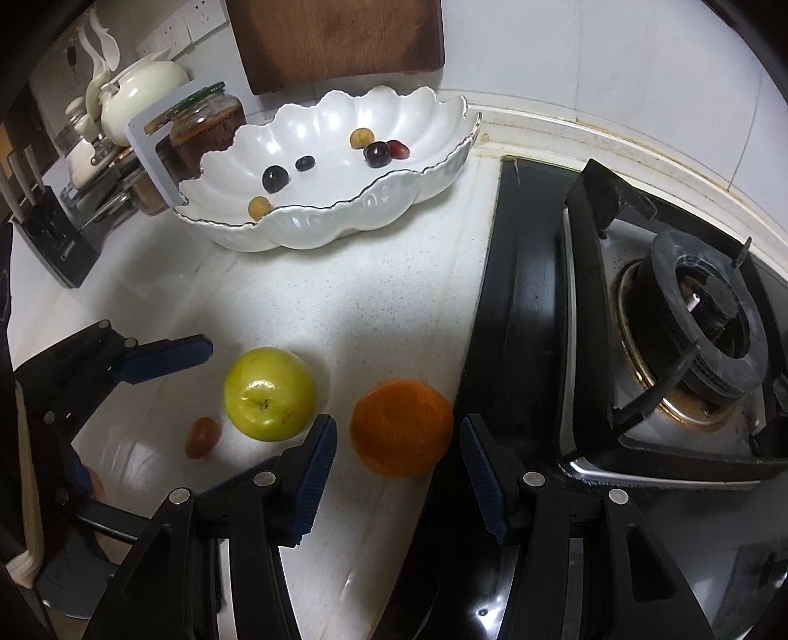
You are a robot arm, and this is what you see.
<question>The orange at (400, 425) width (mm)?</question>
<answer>About 44 millimetres.</answer>
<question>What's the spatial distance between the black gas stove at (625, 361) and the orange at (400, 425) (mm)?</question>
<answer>About 134 millimetres.</answer>
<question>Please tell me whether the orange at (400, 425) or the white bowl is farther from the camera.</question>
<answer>The white bowl.</answer>
